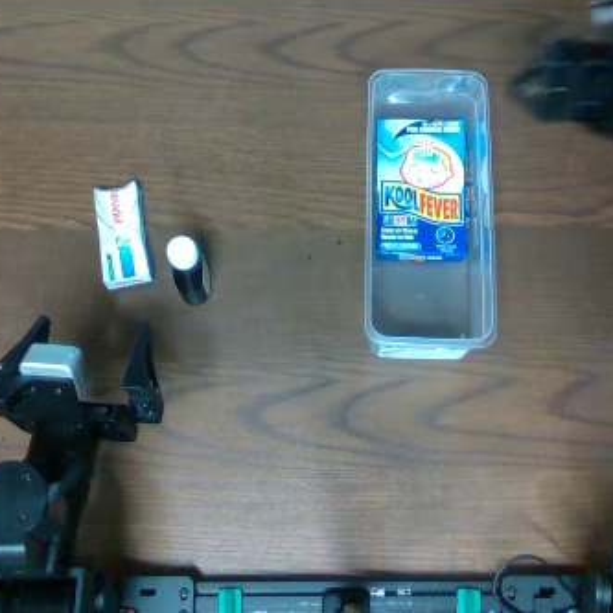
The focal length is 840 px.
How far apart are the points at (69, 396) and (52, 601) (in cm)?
16.2
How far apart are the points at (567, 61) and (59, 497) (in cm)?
52.7
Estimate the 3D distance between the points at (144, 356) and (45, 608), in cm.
21.1
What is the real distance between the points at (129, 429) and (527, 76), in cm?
45.9
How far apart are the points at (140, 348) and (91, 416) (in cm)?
7.4
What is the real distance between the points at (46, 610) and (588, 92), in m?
0.578
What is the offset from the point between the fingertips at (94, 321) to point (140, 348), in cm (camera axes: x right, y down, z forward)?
4.8, 2.2, -3.4
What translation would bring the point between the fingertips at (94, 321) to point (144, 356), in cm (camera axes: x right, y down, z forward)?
5.2, 2.8, -3.9
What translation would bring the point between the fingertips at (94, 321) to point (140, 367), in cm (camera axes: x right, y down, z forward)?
5.1, 3.7, -5.0
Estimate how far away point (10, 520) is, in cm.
58.6
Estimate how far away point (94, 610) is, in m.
0.699
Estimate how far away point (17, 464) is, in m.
0.604
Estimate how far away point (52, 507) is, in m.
0.608
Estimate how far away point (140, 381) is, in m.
0.698
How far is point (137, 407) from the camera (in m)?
0.713
